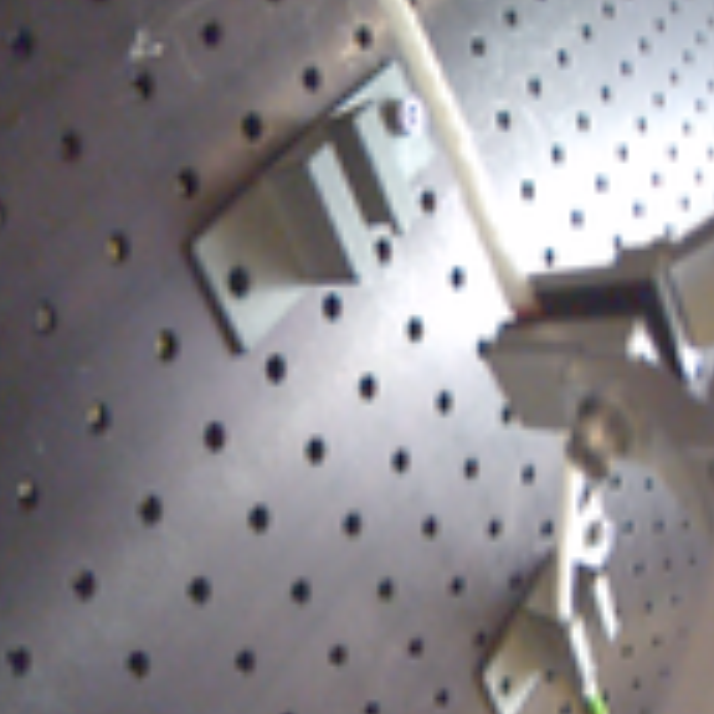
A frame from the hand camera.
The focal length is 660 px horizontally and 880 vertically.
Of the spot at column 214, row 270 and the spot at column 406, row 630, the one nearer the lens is the spot at column 214, row 270.
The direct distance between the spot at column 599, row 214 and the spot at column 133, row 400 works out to 9 inches.
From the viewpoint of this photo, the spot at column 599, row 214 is 11 inches away.
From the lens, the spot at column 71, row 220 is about 6 inches away.
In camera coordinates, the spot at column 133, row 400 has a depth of 7 inches.
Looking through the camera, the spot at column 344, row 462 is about 8 inches away.
